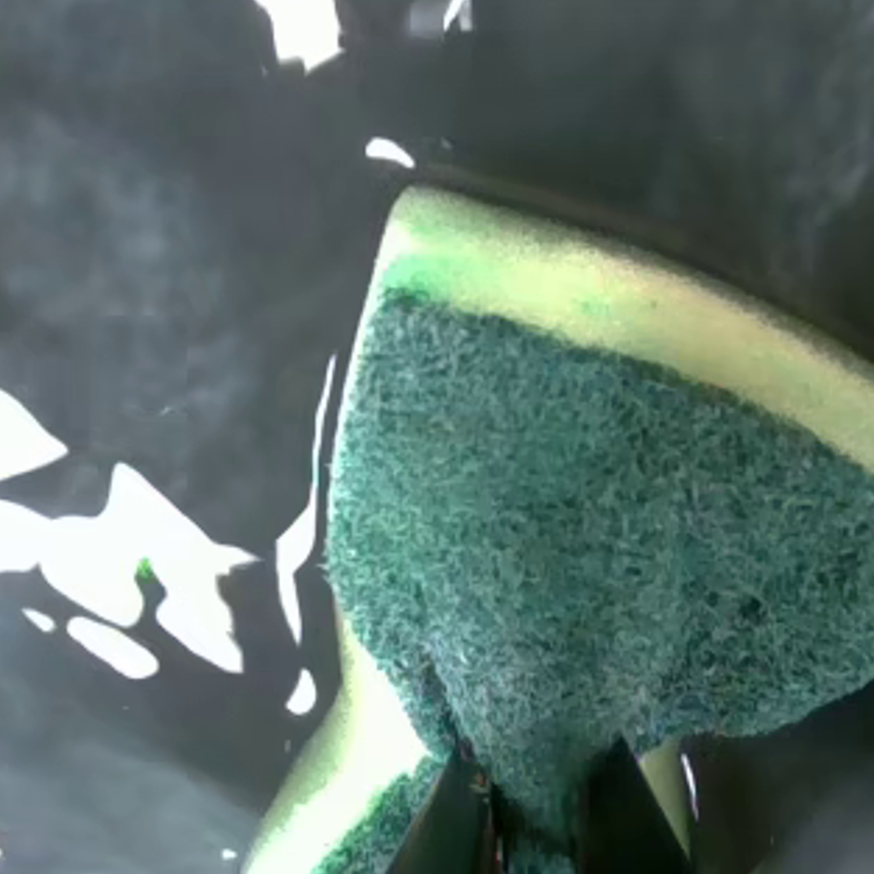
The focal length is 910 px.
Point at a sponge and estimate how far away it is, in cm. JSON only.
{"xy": [660, 531], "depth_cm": 7.8}
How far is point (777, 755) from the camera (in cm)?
11.5
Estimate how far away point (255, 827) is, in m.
0.116
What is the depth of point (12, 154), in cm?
8.8
